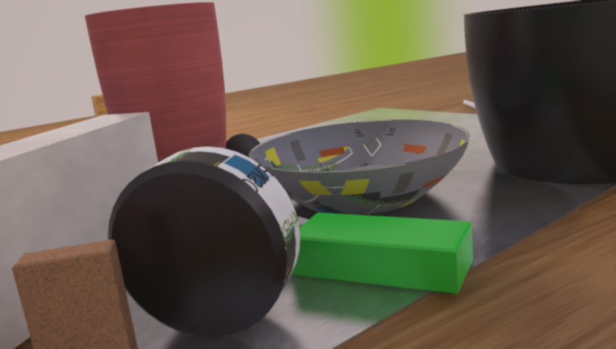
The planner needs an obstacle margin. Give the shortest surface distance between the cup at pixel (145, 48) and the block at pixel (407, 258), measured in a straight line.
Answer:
13.5 centimeters
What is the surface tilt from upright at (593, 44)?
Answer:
3°
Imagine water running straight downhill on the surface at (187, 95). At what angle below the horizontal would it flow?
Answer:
87°
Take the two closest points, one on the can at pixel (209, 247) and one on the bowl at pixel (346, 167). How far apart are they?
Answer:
9.0 centimeters
